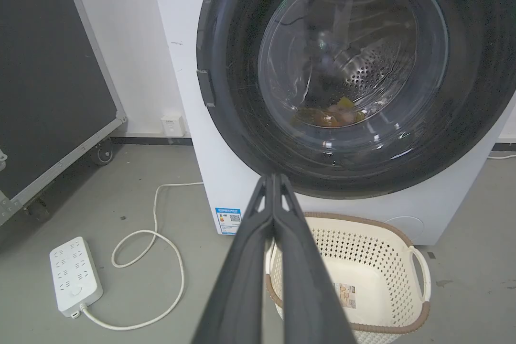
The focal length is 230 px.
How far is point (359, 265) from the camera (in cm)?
61.0
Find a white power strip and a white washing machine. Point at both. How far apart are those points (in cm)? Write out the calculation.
White power strip: at (77, 284), depth: about 58.0 cm
White washing machine: at (351, 94), depth: about 44.0 cm
Difference across the image: about 79.3 cm
Depth difference = 58.0 - 44.0 = 14.0 cm
Straight-line distance = sqrt(difference across the image^2 + depth difference^2) = sqrt(79.3^2 + 14.0^2) = 80.5 cm
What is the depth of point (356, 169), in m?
0.452
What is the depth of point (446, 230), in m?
0.701
